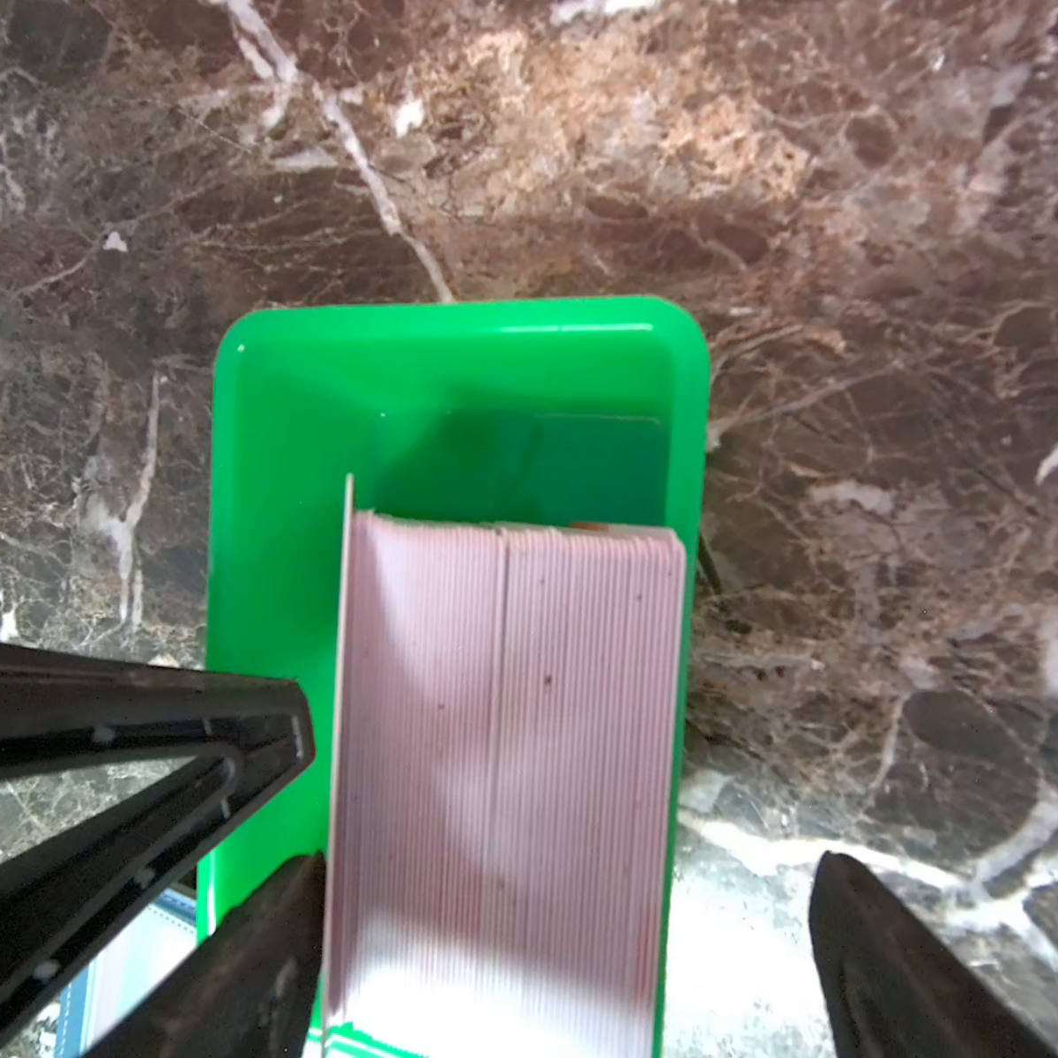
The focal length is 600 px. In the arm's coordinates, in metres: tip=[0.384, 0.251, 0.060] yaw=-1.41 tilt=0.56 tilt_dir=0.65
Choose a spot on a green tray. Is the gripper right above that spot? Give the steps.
Green tray: pixel (522, 409)
Going straight down, the gripper lands at: (567, 883)
Gap right in the image ≈ -0.021 m
Gap up in the image ≈ 0.080 m
Image right, in the arm's axes = (cos(yaw), sin(yaw)) = (cos(-1.41), sin(-1.41)) = (0.160, -0.987)
Image up, in the arm's axes = (-sin(yaw), cos(yaw)) = (0.987, 0.160)
Move = gap right * image right + gap up * image up = -0.021 * (0.160, -0.987) + 0.080 * (0.987, 0.160) = (0.076, 0.034) m
New position = tip + move = (0.384, 0.251) + (0.076, 0.034) = (0.460, 0.285) m
Distance to move = sqrt(0.076^2 + 0.034^2) = 0.083 m
Lined up (within 0.02 m)? 0.083 >= 0.02, so no
